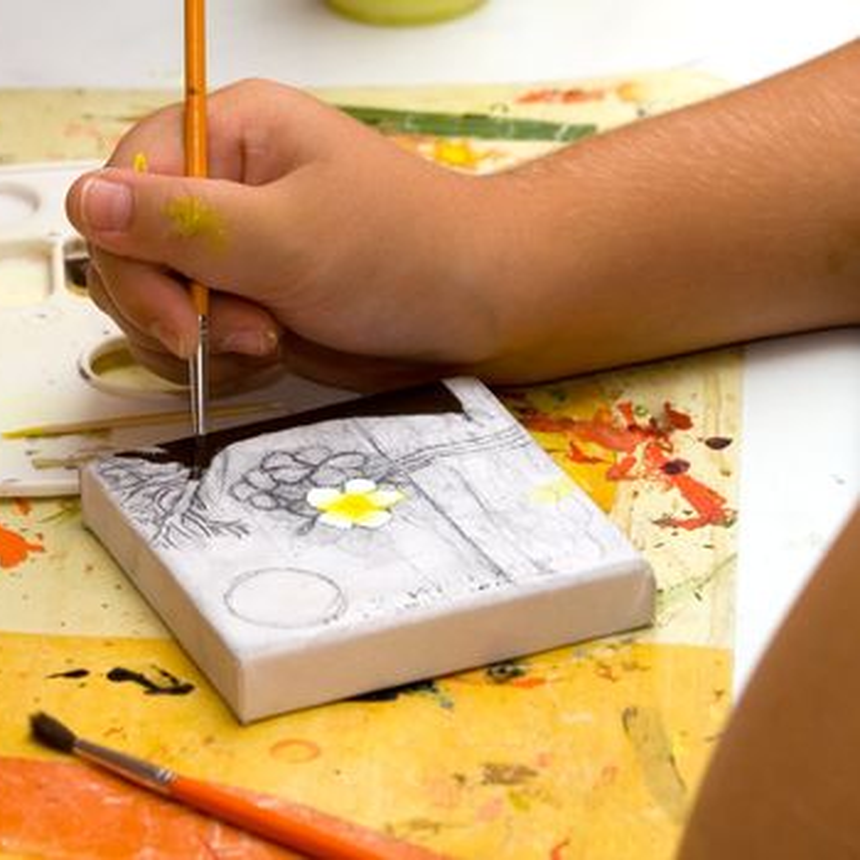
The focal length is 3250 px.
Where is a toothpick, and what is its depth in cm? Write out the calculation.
Pixel: (133, 421)
Edge pixels: (1, 436), (281, 404)
Span in pixels = sqrt((281 - 1)**2 + (436 - 404)**2) = 282 px
True span ~ 6.3 cm
Distance = focal length * true span / span in pixels = 3250 * 6.3 / 282 = 72.6 cm
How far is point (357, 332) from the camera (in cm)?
71.2
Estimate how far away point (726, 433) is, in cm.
72.4
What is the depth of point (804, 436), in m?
0.72
